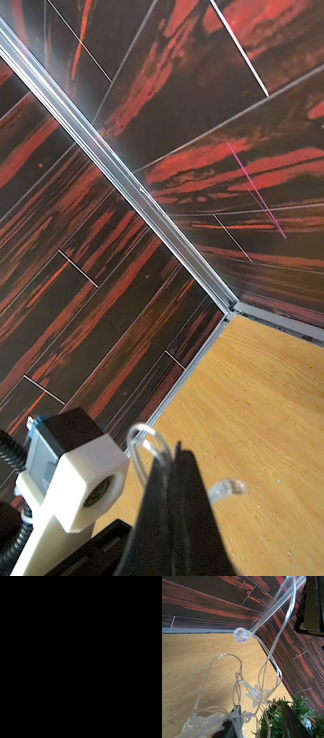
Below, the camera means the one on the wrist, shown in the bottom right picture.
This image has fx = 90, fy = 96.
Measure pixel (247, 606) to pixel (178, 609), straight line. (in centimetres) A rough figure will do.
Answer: 28 cm.
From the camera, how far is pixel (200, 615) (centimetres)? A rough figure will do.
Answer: 38 cm.
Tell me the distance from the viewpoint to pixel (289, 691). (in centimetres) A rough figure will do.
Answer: 68 cm.
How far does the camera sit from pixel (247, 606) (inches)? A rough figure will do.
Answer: 18 in.
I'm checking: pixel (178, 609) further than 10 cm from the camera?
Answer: Yep.
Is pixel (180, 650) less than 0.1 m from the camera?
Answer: Nope.
